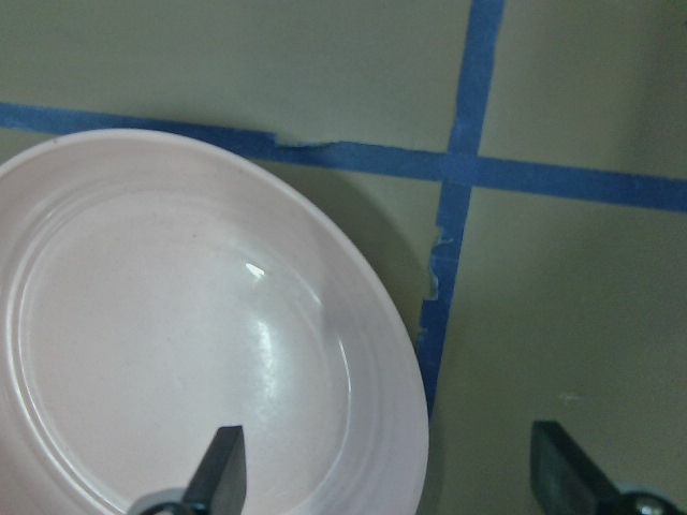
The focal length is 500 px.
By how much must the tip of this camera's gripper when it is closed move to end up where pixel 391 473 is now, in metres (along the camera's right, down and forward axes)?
(0.004, 0.023, 0.027)

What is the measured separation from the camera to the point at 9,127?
195mm

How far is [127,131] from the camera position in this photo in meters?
0.161

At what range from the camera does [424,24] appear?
0.511 feet

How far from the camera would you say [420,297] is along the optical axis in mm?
178

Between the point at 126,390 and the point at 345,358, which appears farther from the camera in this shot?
the point at 126,390

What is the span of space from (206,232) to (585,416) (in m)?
0.152

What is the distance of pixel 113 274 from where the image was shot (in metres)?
0.200

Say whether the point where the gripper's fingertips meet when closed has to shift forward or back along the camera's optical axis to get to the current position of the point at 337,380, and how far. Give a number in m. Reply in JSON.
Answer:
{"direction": "forward", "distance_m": 0.031}

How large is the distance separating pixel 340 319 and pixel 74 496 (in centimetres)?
15.5

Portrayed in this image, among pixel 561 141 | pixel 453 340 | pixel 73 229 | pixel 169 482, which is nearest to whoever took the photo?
pixel 561 141

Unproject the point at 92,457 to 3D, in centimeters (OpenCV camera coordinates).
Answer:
(-11.5, 9.0, 22.5)

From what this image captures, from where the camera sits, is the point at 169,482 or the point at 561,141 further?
the point at 169,482

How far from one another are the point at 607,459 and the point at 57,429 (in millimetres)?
228

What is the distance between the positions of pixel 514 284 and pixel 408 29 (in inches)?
3.57

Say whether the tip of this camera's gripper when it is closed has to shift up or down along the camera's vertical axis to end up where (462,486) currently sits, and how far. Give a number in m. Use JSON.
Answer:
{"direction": "down", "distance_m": 0.031}

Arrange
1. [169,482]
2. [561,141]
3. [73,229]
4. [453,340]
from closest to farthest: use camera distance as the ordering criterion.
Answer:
[561,141], [453,340], [73,229], [169,482]

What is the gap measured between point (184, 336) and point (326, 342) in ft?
0.193

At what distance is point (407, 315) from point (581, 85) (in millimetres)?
93

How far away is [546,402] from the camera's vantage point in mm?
178

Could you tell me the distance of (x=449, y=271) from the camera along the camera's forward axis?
0.569 feet

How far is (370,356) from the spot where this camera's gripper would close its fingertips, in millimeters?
33

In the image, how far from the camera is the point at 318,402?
0.640 ft

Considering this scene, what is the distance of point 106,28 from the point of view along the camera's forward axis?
177mm

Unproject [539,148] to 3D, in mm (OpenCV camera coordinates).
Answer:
(61, -35, 158)

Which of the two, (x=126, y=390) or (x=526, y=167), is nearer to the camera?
(x=526, y=167)

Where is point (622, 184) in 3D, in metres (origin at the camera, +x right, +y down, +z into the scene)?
(0.086, -0.024, 0.156)
